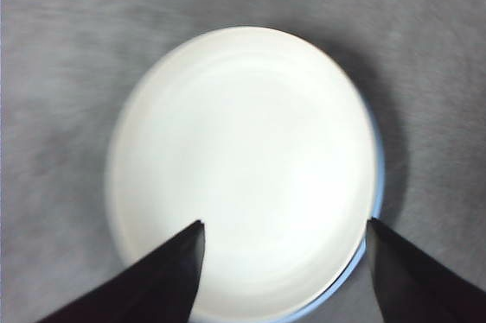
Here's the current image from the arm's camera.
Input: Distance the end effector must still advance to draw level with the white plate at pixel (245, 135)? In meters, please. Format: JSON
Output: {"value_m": 0.173}
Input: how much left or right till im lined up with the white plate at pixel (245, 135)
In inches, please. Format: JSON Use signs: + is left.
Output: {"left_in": 1.2}
